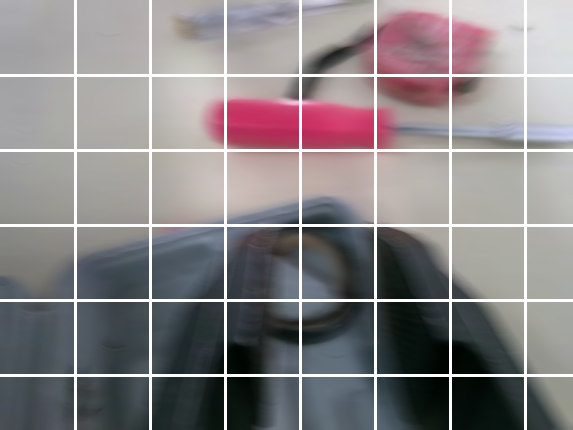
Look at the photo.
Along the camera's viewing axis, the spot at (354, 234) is 12.9 cm out.
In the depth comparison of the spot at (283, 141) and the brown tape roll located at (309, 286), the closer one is the brown tape roll located at (309, 286).
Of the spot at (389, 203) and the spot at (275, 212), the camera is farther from the spot at (389, 203).
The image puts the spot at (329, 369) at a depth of 11.8 cm.
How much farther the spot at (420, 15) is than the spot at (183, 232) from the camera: 4.8 cm.
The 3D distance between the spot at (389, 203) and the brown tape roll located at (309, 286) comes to 5.4 cm.
